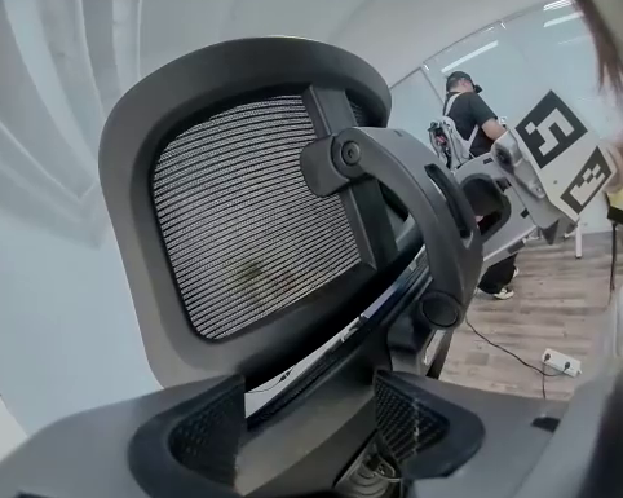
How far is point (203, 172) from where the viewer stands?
0.093 metres

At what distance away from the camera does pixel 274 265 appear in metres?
0.101

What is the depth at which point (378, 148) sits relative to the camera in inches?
3.42

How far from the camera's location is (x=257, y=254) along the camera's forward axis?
0.327 ft

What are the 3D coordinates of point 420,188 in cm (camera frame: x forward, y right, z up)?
(8.1, 4.9, 2.8)

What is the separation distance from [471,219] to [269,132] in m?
0.129

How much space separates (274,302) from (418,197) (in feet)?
0.284

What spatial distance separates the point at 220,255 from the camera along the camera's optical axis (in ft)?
0.308

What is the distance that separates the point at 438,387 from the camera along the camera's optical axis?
5.5cm

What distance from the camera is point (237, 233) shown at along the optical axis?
0.097 metres

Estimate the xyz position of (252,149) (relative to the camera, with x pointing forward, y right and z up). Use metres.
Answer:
(0.103, -0.033, 0.057)

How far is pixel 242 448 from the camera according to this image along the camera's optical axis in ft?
0.192

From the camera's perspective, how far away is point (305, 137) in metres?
0.112

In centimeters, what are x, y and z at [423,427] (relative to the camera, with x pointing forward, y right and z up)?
(4.5, 3.9, -5.9)
